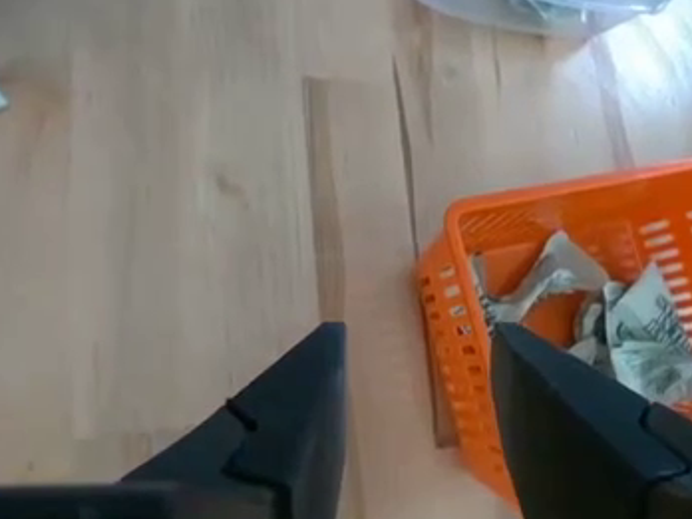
Between the spot at pixel (657, 195) and the spot at pixel (440, 247), the greater distance from the camera belongs to the spot at pixel (657, 195).
The distance from the camera to the spot at pixel (388, 191) is 27.4 centimeters.
Looking through the camera, the spot at pixel (42, 446) is about 21.0 centimeters away.
The distance between the camera and the spot at pixel (42, 42) comes out to 23.5 centimeters.
Of the spot at pixel (519, 126) and the spot at pixel (611, 388), the lower depth value goes to the spot at pixel (611, 388).
The vector from the spot at pixel (657, 195) to the spot at pixel (440, 247) has a length of 12.0 centimeters.
